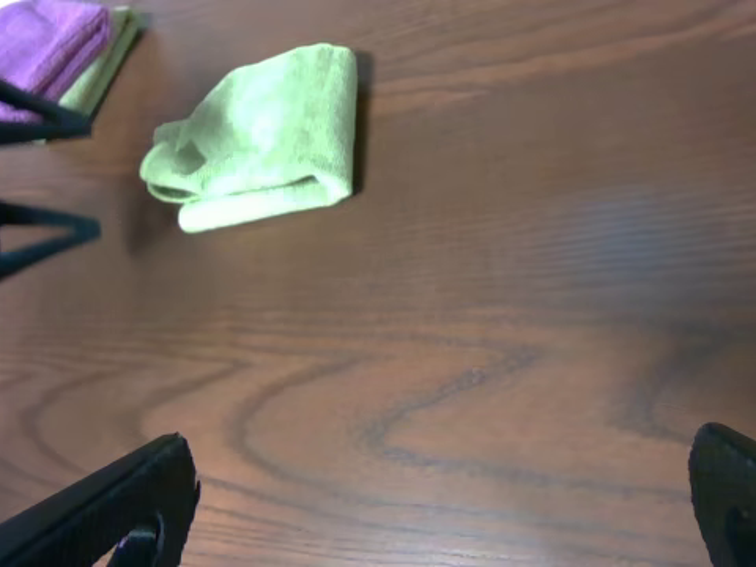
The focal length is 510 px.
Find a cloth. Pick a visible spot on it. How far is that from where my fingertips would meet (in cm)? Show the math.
Where the fingertips would meet: pixel (428, 468), depth: about 9.5 cm
Cloth: pixel (251, 163), depth: about 34.6 cm
Forward = object depth - fingertip depth = 34.6 - 9.5 = 25.1 cm
Right of the fingertips: about -12.1 cm
Down from the fingertips: about -11.5 cm
Distance = sqrt(forward^2 + right^2 + down^2) = sqrt(25.1^2 + (-12.1)^2 + (-11.5)^2) = 30.1 cm
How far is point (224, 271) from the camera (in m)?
0.375
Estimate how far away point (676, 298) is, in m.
0.250
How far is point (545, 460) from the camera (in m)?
0.246
